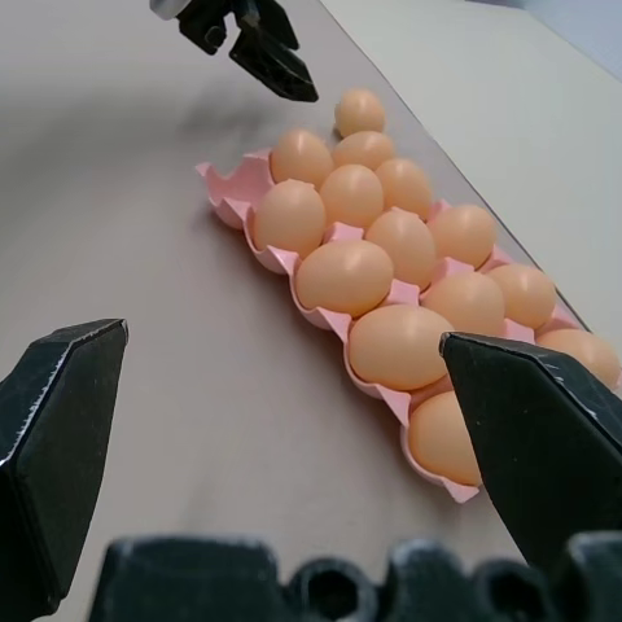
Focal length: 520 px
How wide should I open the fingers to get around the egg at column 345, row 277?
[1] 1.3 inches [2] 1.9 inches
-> 2
